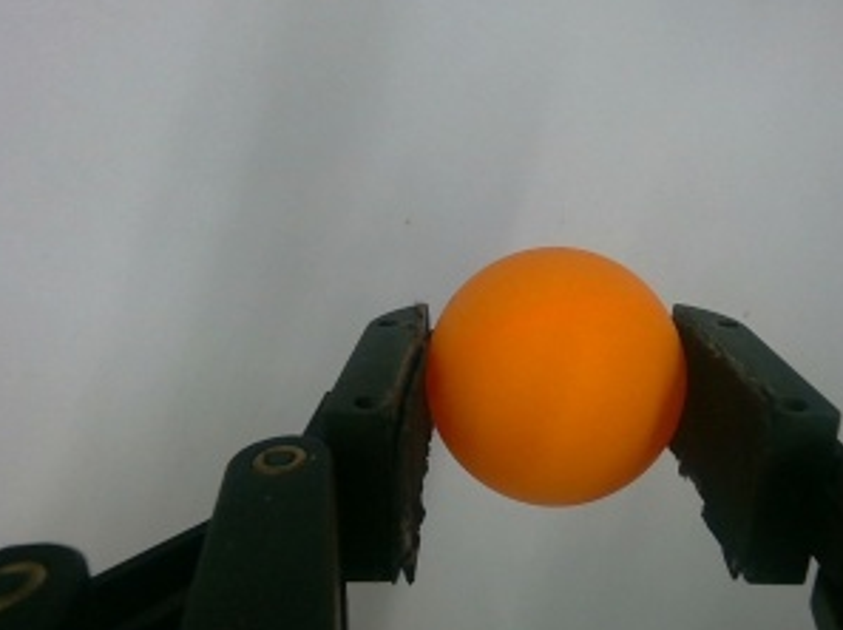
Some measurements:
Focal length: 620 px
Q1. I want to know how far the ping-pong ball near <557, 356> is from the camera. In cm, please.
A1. around 8 cm

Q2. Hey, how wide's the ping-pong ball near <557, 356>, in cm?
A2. around 4 cm

